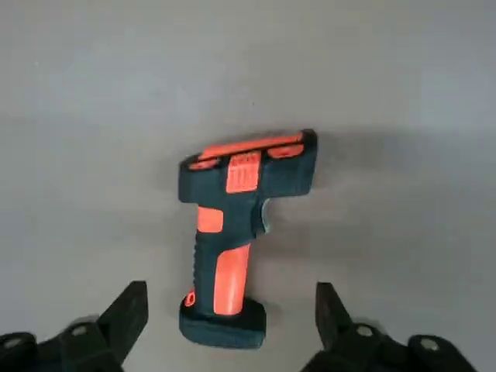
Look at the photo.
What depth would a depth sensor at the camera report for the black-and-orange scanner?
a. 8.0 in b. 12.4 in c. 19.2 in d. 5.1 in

a

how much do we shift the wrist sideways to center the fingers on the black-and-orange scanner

left 0.2 in

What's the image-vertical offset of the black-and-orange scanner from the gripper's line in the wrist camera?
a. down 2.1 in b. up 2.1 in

b

